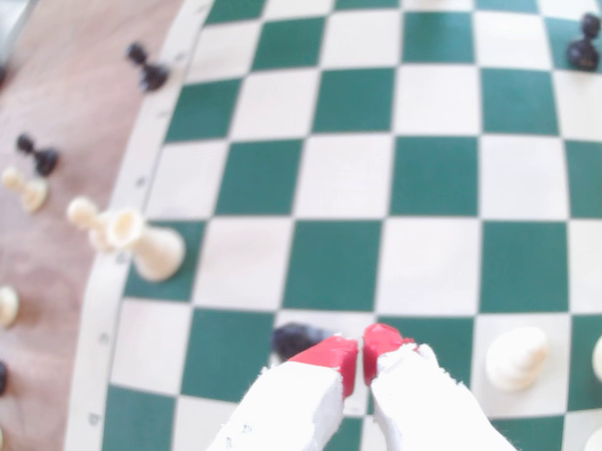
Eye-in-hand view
Pixel (549, 82) sits 20.0 centimeters from the camera.
Pixel (176, 105) sits 25.1 centimeters from the camera.
Pixel (172, 50) sits 27.1 centimeters from the camera.
